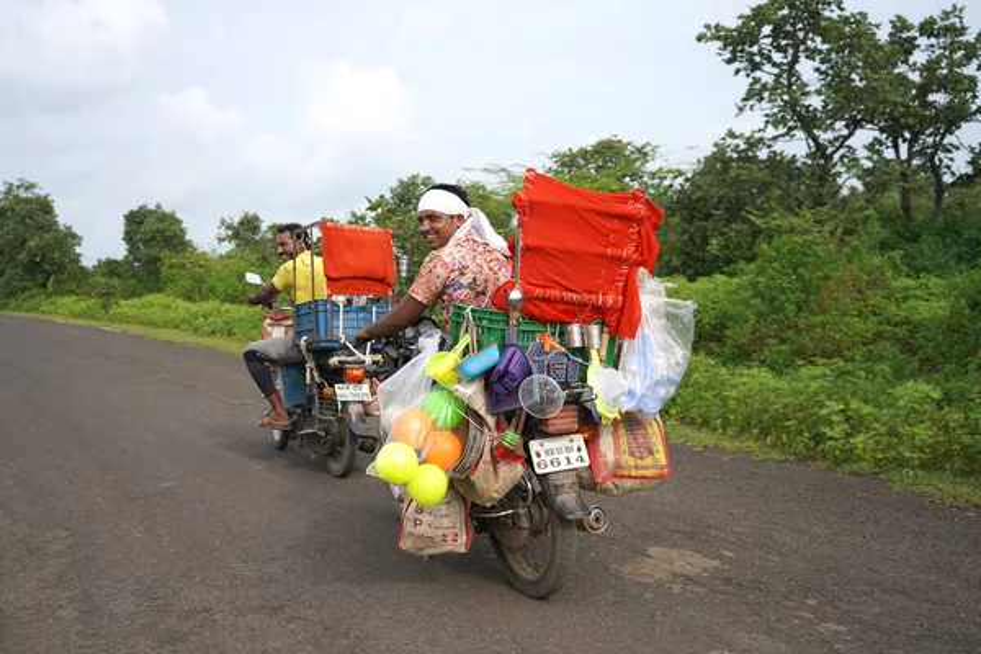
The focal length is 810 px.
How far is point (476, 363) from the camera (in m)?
3.74
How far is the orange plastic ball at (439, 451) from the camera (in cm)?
380.3
